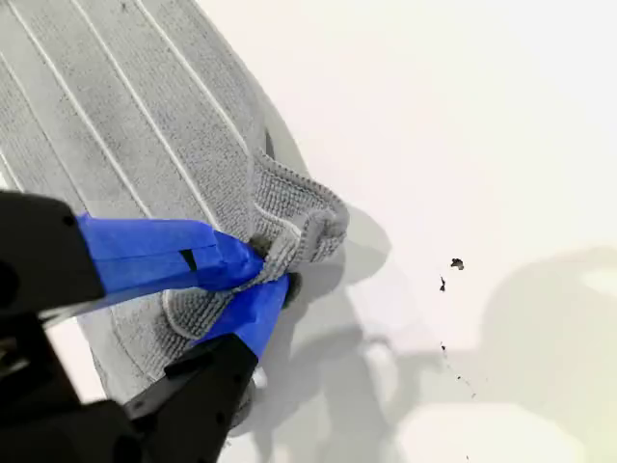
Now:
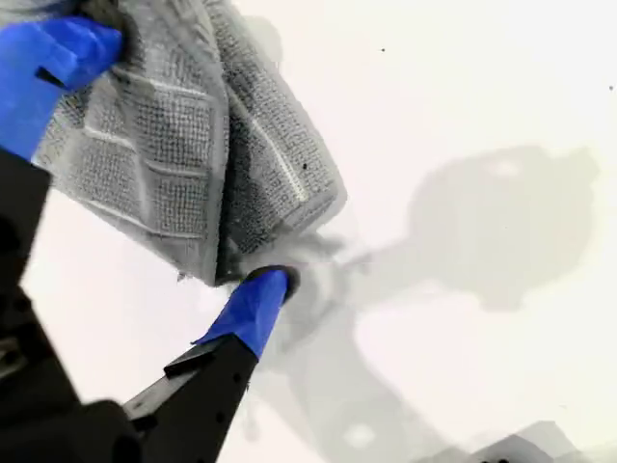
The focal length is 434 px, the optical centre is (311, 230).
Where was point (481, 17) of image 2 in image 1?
[361, 294]
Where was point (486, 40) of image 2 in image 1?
[366, 312]
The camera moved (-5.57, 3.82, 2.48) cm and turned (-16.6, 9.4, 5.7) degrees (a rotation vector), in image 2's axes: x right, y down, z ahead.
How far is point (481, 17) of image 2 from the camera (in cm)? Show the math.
Match in image 1: (361, 294)
Lens distortion: small
With the camera's turn undone = (361, 294) rotated by (16.6, -9.4, -5.7) degrees = (289, 166)
Shift in x = 289 - 481 = -192 px
Pixels from centre = 289 - 311 = -22 px
Depth = (focal length × move right - pixels from centre × move ahead) / shift = (434 × (-5.57) - (-22) × 2.48) / (-192) = (-2417.38 - (-54.56)) / (-192) = -2362.82 / (-192) = 12.3 cm
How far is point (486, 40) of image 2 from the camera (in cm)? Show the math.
Match in image 1: (366, 312)
Lens distortion: small
With the camera's turn undone = (366, 312) rotated by (16.6, -9.4, -5.7) degrees = (295, 183)
Shift in x = 295 - 486 = -191 px
Pixels from centre = 295 - 311 = -16 px
Depth = (focal length × move right - pixels from centre × move ahead) / shift = (434 × (-5.57) - (-16) × 2.48) / (-191) = (-2417.38 - (-39.68)) / (-191) = -2377.7 / (-191) = 12.4 cm
